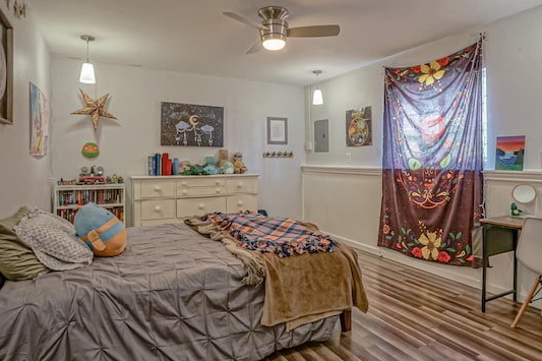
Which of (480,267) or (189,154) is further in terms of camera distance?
(189,154)

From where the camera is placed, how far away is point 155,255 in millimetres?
2305

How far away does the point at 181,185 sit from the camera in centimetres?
449

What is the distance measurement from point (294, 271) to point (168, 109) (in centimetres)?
338

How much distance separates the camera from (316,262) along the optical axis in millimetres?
2341

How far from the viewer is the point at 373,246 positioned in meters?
4.55

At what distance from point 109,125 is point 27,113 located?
6.04ft

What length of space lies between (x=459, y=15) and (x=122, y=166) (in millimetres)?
4148

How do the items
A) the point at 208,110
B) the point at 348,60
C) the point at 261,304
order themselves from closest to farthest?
the point at 261,304, the point at 348,60, the point at 208,110

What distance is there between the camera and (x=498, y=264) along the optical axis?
10.3 feet

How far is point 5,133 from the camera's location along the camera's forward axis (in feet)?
6.89

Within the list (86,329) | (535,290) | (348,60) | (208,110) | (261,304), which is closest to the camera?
(86,329)

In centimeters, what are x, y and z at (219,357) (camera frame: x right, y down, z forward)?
(-30, 102, 206)

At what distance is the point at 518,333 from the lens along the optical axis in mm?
2468

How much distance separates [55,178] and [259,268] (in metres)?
3.29

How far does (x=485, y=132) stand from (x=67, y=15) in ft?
12.8

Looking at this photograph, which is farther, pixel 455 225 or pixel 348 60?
pixel 348 60

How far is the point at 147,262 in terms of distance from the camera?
2157mm

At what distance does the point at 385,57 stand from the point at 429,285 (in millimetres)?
2645

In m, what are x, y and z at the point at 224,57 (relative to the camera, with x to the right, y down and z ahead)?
(-0.56, -1.48, 4.13)

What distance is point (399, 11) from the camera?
283cm

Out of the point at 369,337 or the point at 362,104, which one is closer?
the point at 369,337

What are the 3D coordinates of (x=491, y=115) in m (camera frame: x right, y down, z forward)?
(2.05, -0.60, 3.14)
